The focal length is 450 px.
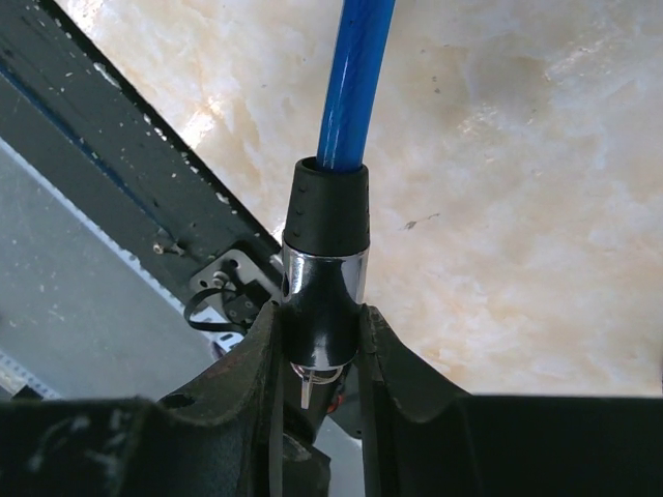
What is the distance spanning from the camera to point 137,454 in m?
0.037

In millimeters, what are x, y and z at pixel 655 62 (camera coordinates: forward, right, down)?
(167, 124, -71)

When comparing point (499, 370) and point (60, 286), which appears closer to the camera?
point (499, 370)

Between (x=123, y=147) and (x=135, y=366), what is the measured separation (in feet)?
0.862

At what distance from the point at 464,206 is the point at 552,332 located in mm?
98

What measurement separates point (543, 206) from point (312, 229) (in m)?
0.149

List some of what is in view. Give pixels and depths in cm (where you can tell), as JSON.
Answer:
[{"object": "black-and-chrome lock barrel", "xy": [325, 249], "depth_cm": 11.6}, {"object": "blue cable", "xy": [354, 72]}]

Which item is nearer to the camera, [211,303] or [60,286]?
[211,303]

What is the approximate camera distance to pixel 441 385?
0.081 m

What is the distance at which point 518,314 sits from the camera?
26.0 cm

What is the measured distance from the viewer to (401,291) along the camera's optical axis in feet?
0.927

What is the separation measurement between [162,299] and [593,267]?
0.313 meters

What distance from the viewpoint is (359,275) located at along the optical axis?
0.413ft

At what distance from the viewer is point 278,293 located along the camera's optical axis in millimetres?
312

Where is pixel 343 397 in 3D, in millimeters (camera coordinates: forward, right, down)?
(352, 10, 117)

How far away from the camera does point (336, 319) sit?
0.126 meters

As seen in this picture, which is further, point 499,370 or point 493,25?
point 499,370

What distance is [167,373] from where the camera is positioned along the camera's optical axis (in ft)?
1.467
